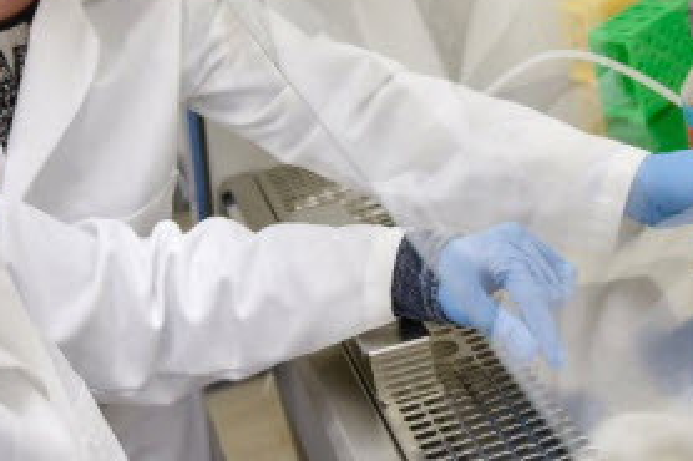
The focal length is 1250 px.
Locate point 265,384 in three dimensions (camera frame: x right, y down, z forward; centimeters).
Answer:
(-14, 27, 221)

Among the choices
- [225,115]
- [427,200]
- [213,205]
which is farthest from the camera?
[213,205]

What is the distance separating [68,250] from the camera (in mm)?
1276

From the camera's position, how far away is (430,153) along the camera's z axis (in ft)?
3.88

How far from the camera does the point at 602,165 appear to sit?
1086 millimetres

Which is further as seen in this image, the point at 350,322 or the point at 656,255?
the point at 350,322

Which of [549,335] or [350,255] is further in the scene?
[350,255]

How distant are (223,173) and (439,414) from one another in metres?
0.92

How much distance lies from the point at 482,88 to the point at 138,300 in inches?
15.9

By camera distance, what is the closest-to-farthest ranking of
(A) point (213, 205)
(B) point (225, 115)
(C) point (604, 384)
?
(C) point (604, 384) < (B) point (225, 115) < (A) point (213, 205)

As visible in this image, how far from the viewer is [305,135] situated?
1.49 meters

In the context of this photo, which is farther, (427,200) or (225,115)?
(225,115)

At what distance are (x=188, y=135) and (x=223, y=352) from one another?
80 centimetres

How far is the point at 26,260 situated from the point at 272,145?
0.39m

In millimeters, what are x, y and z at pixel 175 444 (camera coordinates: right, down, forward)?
(-203, 254, 1533)

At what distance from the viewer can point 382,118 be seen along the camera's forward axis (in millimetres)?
1255

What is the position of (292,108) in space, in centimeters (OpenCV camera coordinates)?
(-6, -14, 147)

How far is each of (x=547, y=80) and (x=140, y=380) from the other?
1.66 feet

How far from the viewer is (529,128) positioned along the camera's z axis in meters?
1.13

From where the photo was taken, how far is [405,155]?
123cm

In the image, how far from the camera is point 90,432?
1.11 m

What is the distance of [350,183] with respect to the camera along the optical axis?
1.48 metres

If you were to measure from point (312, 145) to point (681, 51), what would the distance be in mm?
489
